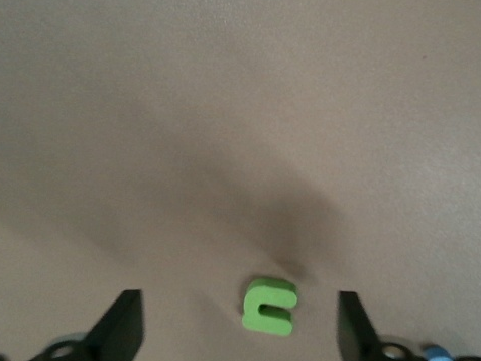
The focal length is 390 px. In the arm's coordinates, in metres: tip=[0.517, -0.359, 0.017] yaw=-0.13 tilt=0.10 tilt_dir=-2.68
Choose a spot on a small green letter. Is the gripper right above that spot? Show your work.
Small green letter: at (270, 306)
Spot straight below the gripper: (245, 299)
Offset right in the picture ≈ 0.011 m
Offset up in the picture ≈ -0.008 m
Picture right, in the arm's axes = (cos(yaw), sin(yaw)) = (cos(-0.13), sin(-0.13)) = (0.992, -0.130)
Picture up, in the arm's axes = (-sin(yaw), cos(yaw)) = (0.130, 0.992)
Move = offset right * picture right + offset up * picture up = 0.011 * (0.992, -0.130) + (-0.008) * (0.130, 0.992) = (0.010, -0.009) m
Target = tip + move = (0.517, -0.359) + (0.010, -0.009) = (0.527, -0.368) m
Length of the move = sqrt(0.010^2 + (-0.009)^2) = 0.013 m
Lined up (within 0.02 m)? 0.013 < 0.02, so yes
